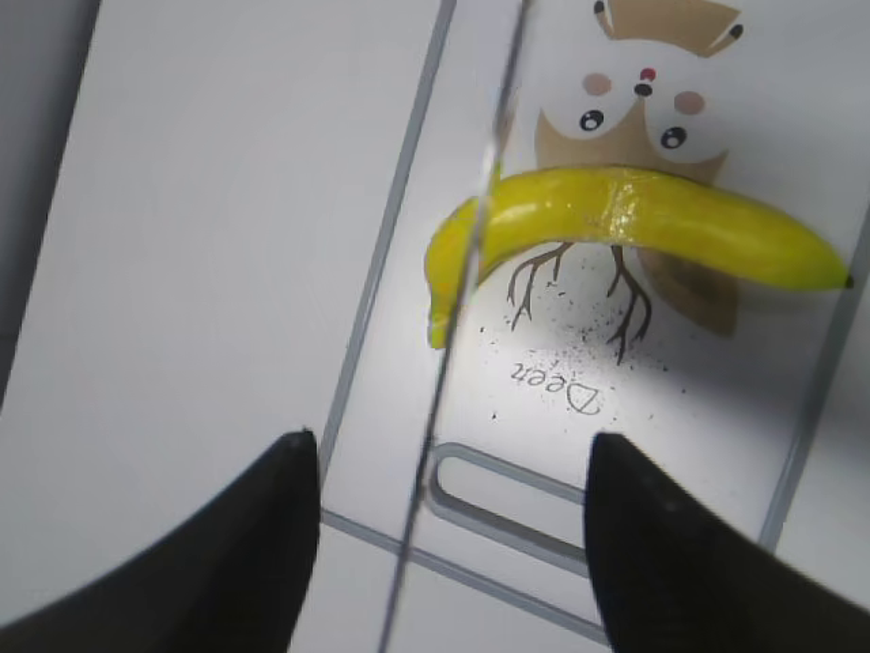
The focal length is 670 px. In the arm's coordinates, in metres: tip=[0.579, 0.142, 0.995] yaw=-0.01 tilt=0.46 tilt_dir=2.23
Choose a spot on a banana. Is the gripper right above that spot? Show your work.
Banana: at (639, 225)
Spot straight below the gripper: (573, 372)
Error right in the image ≈ 0.029 m
Error up in the image ≈ 0.068 m
Image right, in the arm's axes = (cos(yaw), sin(yaw)) = (cos(-0.01), sin(-0.01)) = (1.000, -0.010)
Image up, in the arm's axes = (-sin(yaw), cos(yaw)) = (0.010, 1.000)
Move = error right · image right + error up · image up = 0.029 · (1.000, -0.010) + 0.068 · (0.010, 1.000) = (0.030, 0.068) m
Goal = tip + move = (0.579, 0.142) + (0.030, 0.068) = (0.609, 0.210) m
Distance to move = √(0.030² + 0.068²) = 0.074 m
Lined up (within 0.02 m)? 0.074 ≥ 0.02, so no
